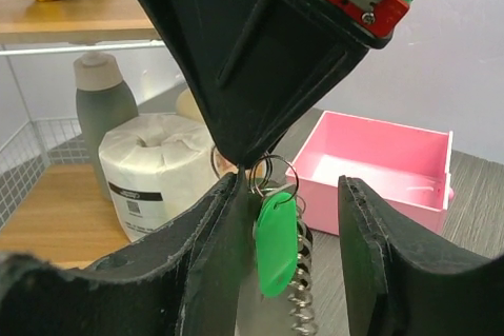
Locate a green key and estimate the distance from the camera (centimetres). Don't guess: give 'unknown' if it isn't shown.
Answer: 276,242, 14.8 centimetres
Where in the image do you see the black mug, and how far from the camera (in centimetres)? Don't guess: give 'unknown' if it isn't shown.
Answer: unknown
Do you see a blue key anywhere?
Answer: No.
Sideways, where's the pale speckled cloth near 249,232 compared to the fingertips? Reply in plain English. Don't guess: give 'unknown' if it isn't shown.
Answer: unknown
